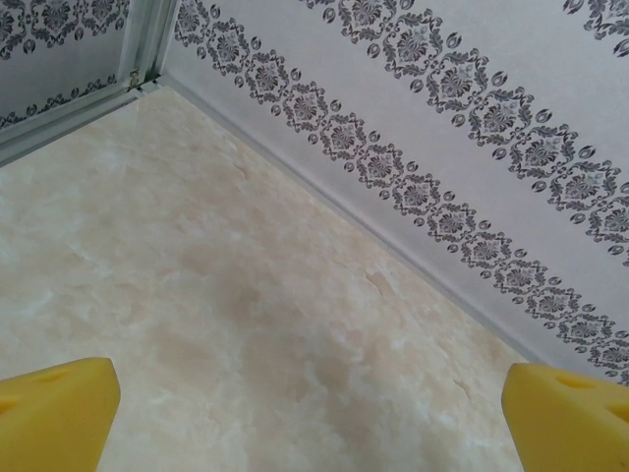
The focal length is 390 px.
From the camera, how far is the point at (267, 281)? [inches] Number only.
15.8
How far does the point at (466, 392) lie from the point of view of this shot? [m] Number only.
0.449
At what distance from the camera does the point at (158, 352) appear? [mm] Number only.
311
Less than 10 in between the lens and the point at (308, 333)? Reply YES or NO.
NO
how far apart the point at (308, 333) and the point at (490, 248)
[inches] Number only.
10.9
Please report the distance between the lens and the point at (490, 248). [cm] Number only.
50.2
